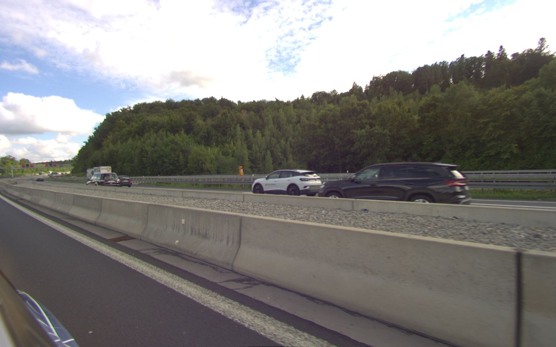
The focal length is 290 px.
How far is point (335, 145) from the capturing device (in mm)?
51574

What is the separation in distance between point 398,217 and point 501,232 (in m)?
1.42

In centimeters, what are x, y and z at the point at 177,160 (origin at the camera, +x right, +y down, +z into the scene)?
(-2651, -323, 7957)

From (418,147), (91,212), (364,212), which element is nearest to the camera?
(364,212)

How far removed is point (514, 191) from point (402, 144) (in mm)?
42872

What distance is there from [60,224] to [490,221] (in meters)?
11.6

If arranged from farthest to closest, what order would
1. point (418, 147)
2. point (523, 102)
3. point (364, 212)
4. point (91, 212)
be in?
1. point (418, 147)
2. point (523, 102)
3. point (91, 212)
4. point (364, 212)

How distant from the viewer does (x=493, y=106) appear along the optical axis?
1493 inches

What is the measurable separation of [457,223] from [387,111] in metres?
46.4

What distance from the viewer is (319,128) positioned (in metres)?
54.5

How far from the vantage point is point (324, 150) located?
156ft

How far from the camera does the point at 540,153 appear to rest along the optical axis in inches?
1370

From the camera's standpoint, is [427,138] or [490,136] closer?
[490,136]

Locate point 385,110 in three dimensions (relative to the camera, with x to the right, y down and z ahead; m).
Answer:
(17.69, -9.51, 45.84)

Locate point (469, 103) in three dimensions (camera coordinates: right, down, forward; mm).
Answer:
(27211, -9272, 40128)

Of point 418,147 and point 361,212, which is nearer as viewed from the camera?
point 361,212

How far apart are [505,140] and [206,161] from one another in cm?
6102

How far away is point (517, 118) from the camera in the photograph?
3637 centimetres

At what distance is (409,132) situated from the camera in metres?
51.6

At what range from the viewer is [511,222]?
168 inches

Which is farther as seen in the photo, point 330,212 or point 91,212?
point 91,212

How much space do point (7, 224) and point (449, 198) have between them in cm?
1383

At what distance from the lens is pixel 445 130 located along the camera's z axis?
4353cm
